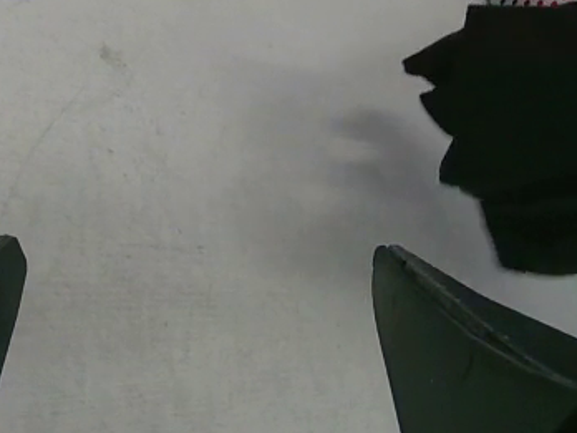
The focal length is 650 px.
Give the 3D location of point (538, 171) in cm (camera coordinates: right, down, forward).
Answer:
(10.8, -2.0, 29.8)

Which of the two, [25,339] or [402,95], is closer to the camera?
[25,339]

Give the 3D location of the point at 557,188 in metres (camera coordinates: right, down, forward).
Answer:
(0.117, -0.013, 0.299)

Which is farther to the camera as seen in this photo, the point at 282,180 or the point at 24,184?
the point at 282,180

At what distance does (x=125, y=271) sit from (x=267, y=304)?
0.10 metres

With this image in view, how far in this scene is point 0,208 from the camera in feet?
1.08

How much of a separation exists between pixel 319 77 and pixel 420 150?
11.6 centimetres

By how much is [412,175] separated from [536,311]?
0.17 metres

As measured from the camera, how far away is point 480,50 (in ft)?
1.00

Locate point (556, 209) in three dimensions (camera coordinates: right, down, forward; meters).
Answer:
(0.118, -0.003, 0.304)

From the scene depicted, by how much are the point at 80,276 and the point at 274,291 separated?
0.13 meters

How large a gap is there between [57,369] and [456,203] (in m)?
0.38

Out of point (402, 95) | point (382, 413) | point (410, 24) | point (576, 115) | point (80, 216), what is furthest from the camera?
point (410, 24)

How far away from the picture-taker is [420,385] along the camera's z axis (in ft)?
0.39

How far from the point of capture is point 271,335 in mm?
413

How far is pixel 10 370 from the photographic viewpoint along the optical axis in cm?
30.8

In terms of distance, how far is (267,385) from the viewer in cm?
40.1

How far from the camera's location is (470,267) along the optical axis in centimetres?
56.0

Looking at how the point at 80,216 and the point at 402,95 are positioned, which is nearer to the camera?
the point at 80,216

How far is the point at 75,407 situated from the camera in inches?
12.71

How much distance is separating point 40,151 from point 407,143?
0.32 m

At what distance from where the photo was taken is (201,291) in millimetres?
391

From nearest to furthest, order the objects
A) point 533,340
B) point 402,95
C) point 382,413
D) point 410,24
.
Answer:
point 533,340, point 382,413, point 402,95, point 410,24
